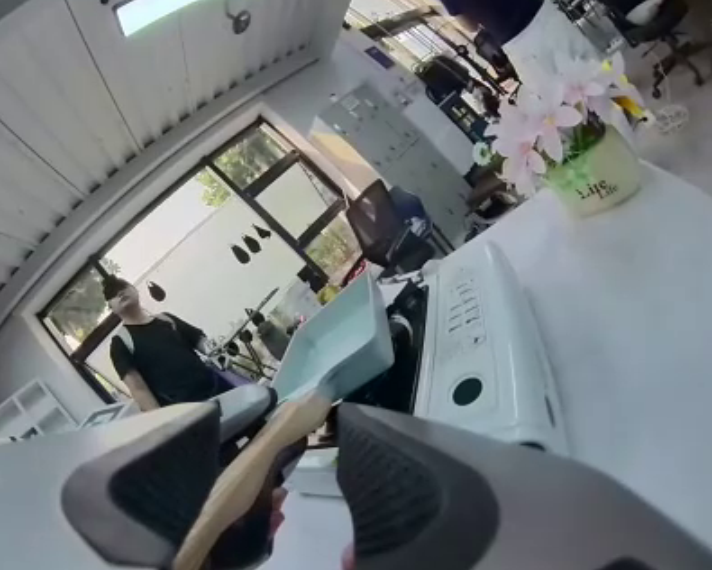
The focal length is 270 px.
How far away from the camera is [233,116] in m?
2.596

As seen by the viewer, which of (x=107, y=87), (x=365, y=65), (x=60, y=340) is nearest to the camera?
(x=107, y=87)

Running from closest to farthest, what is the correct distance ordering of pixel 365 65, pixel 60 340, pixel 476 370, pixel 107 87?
pixel 476 370 < pixel 107 87 < pixel 60 340 < pixel 365 65

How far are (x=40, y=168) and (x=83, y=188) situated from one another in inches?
23.61

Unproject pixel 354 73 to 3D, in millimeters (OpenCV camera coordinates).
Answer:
(137, -2954, 3303)

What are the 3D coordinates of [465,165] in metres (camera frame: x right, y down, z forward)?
(1.343, -1.371, 3.108)

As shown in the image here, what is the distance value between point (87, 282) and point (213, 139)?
219.3 cm

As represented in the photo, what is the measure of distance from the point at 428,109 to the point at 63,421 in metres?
5.139

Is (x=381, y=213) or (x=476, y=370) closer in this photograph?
(x=476, y=370)

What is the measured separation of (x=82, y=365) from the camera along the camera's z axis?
186.7 cm

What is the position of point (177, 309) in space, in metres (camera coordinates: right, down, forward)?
(-1.828, 0.277, 2.416)

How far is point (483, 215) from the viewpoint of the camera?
2.660 meters

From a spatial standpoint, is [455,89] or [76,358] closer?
[76,358]

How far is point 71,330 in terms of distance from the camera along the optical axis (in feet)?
6.165

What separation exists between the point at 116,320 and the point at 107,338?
0.230 meters

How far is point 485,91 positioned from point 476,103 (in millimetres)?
278

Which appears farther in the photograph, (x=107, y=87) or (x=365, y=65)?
(x=365, y=65)

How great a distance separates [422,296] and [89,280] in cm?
332.5

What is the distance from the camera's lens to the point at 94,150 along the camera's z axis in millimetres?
1478

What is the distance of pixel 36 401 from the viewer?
1248 mm

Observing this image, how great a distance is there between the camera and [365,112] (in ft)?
8.862

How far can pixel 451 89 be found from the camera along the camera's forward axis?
359.4cm

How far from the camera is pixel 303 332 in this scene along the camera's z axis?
42.8 centimetres
